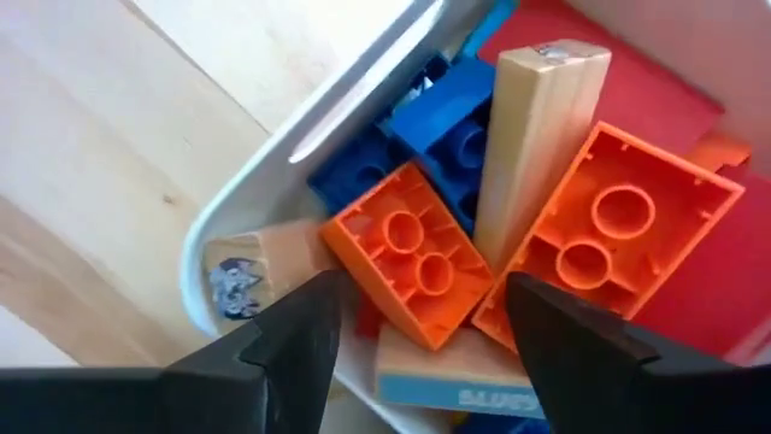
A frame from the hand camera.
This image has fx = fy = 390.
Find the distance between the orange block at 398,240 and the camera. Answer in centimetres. 11.7
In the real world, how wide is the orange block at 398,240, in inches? 1.3
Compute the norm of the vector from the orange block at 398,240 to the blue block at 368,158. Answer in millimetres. 30
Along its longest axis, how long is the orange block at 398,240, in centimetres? 4.7
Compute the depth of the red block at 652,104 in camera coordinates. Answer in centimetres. 11.3
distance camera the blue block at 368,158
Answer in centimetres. 12.9
